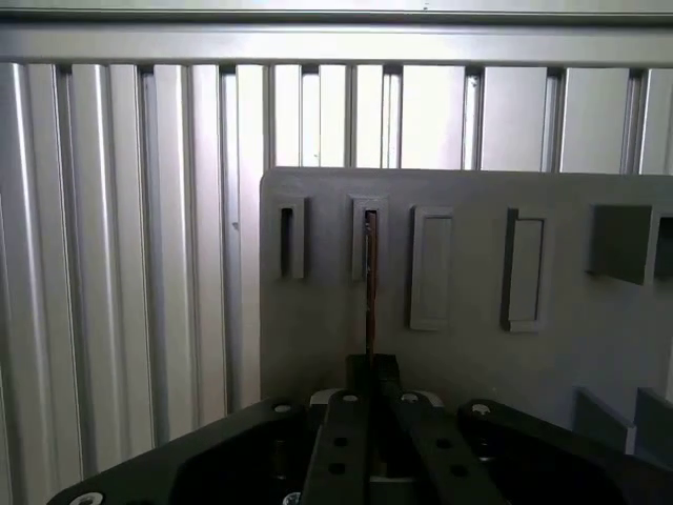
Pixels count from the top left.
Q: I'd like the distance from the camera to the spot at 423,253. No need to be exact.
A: 8 inches
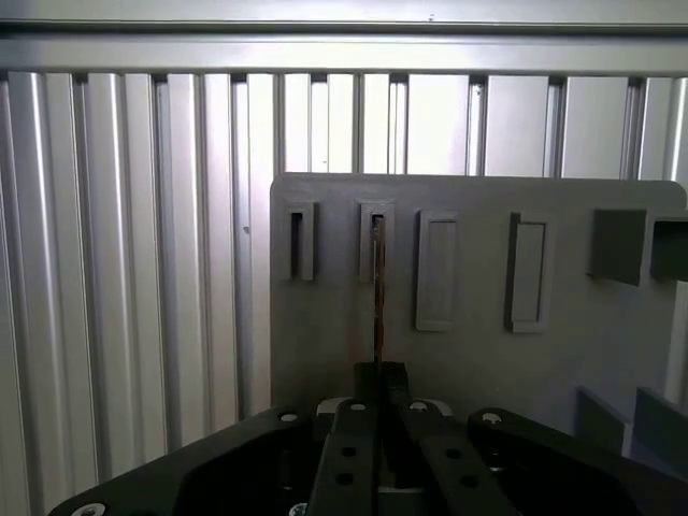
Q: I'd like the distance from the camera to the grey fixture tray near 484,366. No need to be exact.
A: 9 inches
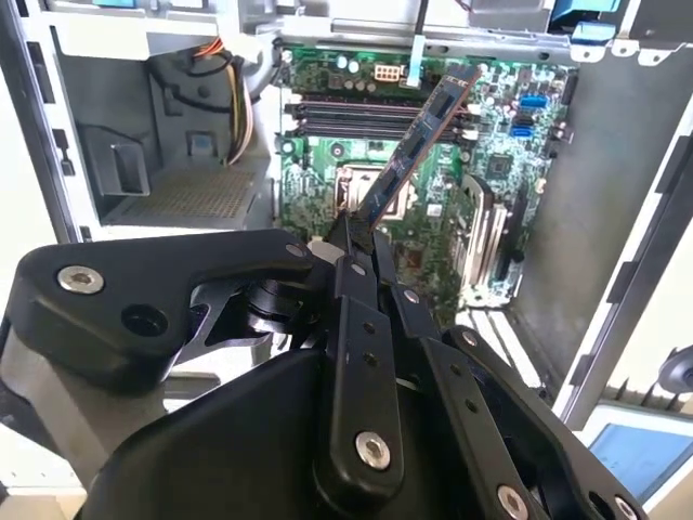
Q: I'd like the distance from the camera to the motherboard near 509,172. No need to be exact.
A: 15 inches
